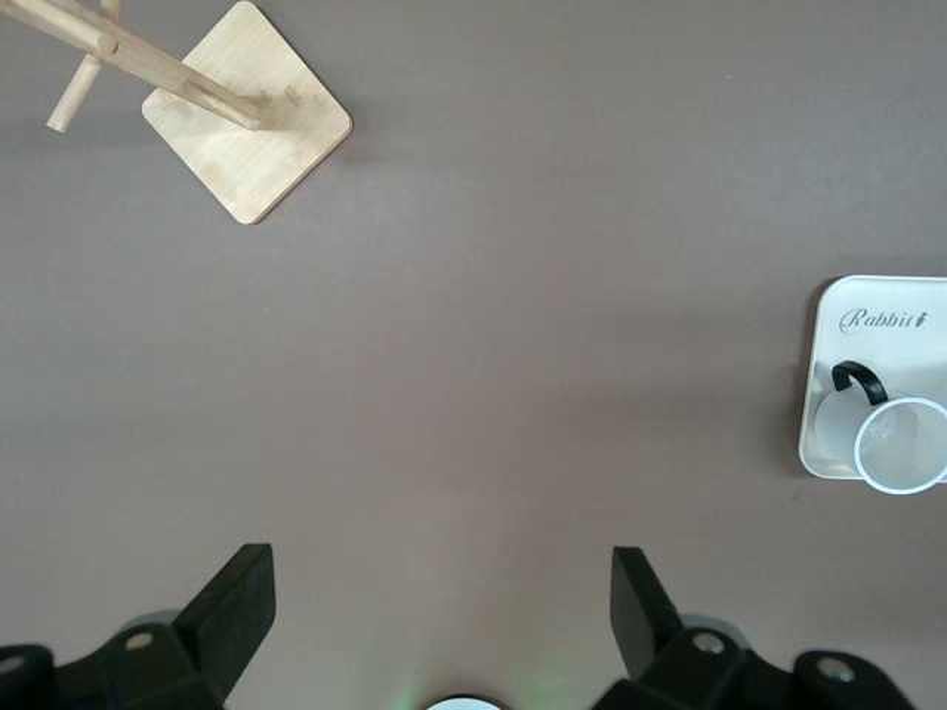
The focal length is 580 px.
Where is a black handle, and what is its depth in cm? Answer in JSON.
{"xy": [850, 370], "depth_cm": 56.4}
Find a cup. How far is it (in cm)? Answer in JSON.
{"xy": [890, 440], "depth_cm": 62.1}
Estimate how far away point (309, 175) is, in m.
0.599
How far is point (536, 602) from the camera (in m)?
0.680
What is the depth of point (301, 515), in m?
0.672
